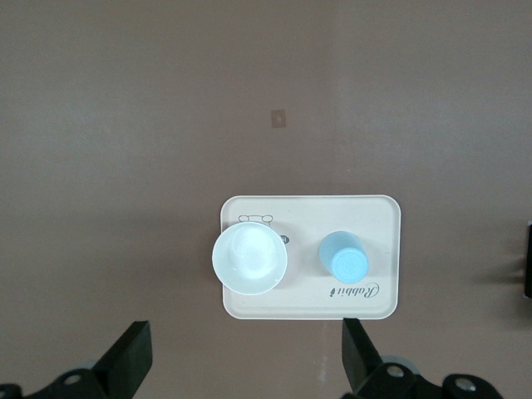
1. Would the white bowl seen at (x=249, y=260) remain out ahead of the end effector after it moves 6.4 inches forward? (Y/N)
Y.
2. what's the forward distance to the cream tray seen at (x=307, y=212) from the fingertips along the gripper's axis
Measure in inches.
I'd say 15.5 inches.
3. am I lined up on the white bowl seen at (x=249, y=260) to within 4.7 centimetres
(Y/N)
N.
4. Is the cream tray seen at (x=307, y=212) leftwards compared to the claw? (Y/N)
N.
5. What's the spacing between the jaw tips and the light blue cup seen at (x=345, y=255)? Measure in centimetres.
Distance is 33.4 centimetres.
